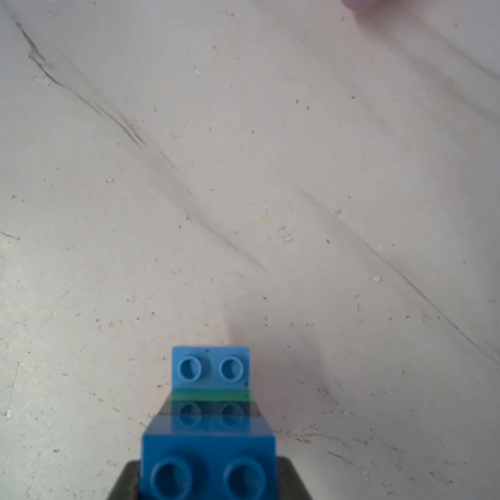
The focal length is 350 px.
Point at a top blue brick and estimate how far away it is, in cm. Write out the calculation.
Position in the image: (205, 368)
Endpoints: (172, 368), (249, 368)
Apparent size = 249 - 172 = 77 px
Actual size ~ 2.6 cm
Distance from the camera = focal length * actual size / apparent size = 350 * 2.6 / 77 = 11.8 cm
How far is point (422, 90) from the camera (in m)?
0.207
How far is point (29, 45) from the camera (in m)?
0.218
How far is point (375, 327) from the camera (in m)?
0.194
